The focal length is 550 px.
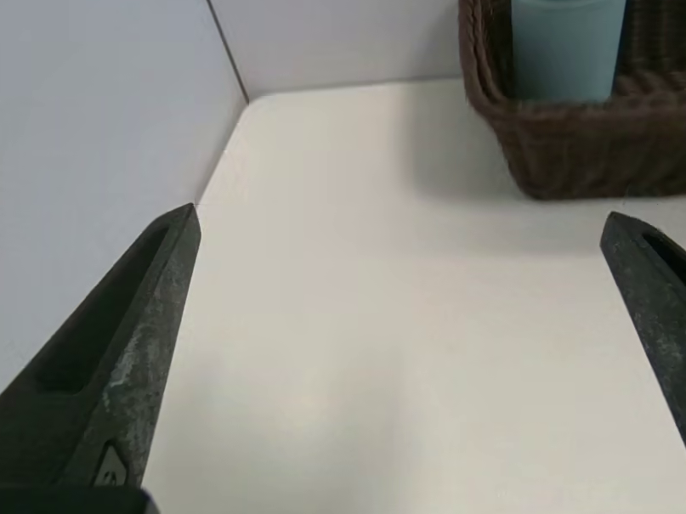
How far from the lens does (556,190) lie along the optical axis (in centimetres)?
35.8

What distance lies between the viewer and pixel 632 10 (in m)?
0.40

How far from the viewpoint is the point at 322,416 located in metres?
0.31

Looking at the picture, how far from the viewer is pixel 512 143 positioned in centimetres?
32.2

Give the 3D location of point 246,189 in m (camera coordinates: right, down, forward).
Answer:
(-0.080, -0.056, 0.457)

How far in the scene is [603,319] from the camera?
30.9 cm

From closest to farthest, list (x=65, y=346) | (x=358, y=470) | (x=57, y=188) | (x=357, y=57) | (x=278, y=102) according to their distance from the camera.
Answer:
1. (x=65, y=346)
2. (x=358, y=470)
3. (x=57, y=188)
4. (x=357, y=57)
5. (x=278, y=102)

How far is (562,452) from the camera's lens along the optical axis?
0.27 metres

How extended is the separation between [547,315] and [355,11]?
304 millimetres

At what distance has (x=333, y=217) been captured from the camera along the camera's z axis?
412mm

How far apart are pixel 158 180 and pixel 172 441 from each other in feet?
0.63

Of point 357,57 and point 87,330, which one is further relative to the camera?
point 357,57

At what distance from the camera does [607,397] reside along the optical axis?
28.0cm

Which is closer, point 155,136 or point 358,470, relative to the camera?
point 358,470

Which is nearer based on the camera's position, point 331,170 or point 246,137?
point 331,170

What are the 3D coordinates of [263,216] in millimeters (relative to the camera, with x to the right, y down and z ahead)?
(-62, -32, 431)

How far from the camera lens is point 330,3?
18.13 inches

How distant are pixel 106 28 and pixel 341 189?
0.20m

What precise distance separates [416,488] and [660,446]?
0.12 m

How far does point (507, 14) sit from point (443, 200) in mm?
155

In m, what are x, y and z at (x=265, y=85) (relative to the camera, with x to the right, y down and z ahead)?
(-0.076, -0.169, 0.538)

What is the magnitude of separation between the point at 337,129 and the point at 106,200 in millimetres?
212

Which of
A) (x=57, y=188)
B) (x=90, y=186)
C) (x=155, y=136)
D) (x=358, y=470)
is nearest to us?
(x=358, y=470)
